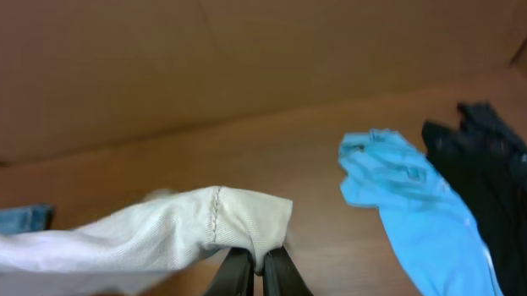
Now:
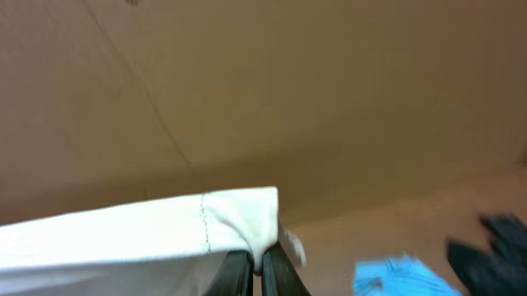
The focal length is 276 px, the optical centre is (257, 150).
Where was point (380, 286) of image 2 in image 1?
[361, 149]
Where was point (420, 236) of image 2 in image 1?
[404, 118]
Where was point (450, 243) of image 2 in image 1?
[426, 123]
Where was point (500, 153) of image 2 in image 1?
[494, 50]
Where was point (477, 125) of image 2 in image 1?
[477, 14]
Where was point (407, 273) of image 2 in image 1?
[384, 140]
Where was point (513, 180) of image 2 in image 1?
[500, 78]
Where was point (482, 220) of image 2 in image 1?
[460, 107]
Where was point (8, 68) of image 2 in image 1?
out of view
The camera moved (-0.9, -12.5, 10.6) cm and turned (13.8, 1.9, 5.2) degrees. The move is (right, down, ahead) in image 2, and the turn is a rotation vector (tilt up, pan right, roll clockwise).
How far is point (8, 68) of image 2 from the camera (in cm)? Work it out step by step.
Same point in image 1: out of view, so can't triangulate
Estimated depth ≈ 33.3 cm
